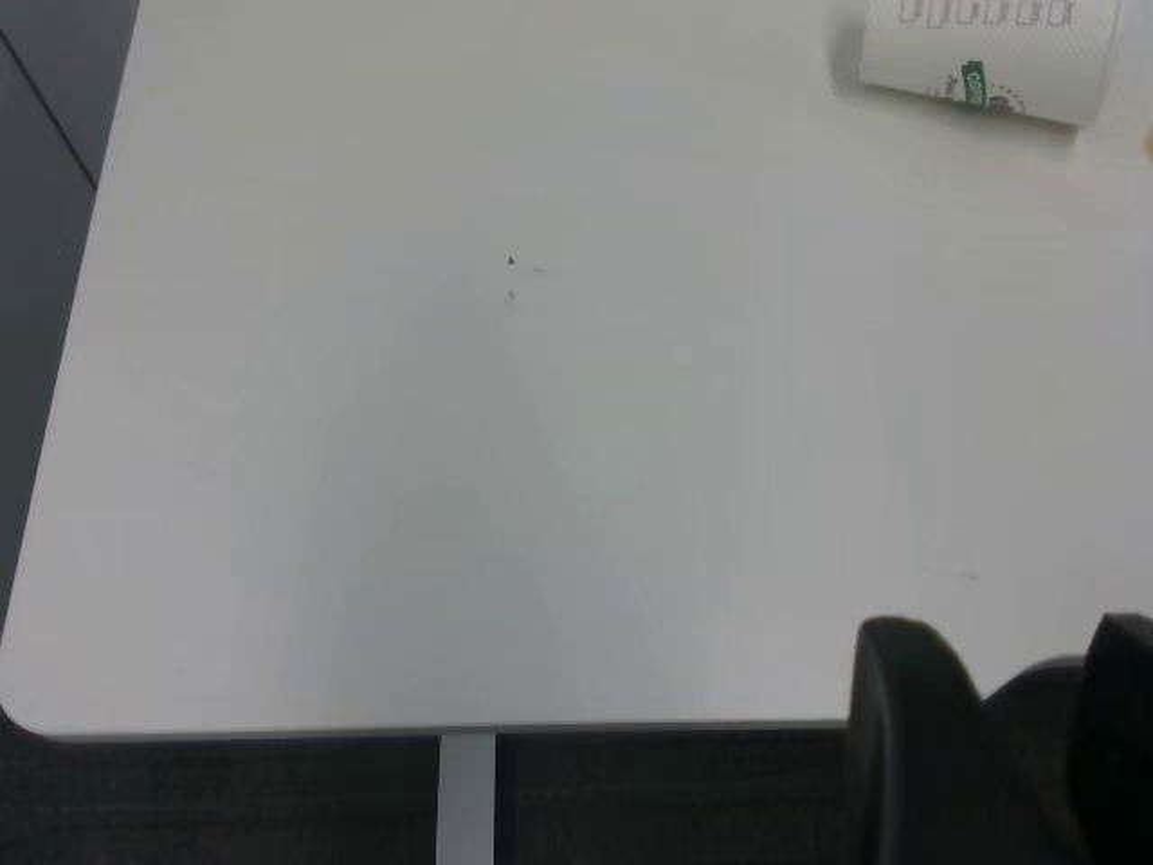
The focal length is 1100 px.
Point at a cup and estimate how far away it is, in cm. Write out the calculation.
Pixel: (984, 53)
Opposite edges: (860, 63), (1108, 63)
Size in pixels = 1108 - 860 = 248 px
Actual size ≈ 12.3 cm
Distance from the camera = focal length · actual size / size in pixels = 1100 · 12.3 / 248 = 54.6 cm
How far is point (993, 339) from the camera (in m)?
0.538
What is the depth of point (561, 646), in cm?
47.3
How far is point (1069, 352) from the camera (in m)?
0.535
